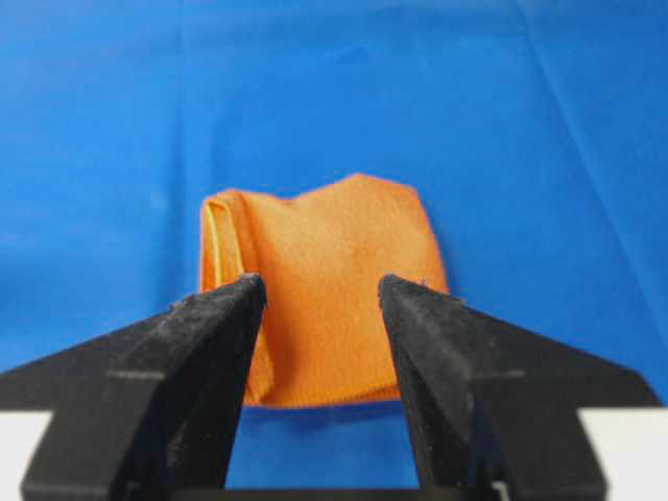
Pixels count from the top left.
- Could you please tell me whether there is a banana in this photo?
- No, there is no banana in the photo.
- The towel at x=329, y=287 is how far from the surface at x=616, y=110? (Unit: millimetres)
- 265 millimeters
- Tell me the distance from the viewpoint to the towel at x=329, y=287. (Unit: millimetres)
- 392 millimeters
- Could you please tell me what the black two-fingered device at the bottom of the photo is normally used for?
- It is normally used for gripping and picking up objects.
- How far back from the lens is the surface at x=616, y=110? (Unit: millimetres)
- 495 millimeters
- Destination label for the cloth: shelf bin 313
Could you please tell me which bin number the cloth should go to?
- Bin 313
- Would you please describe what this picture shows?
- A folded orange cloth lies on a blue surface, with two dark gripper fingers reaching in from the bottom of the view.
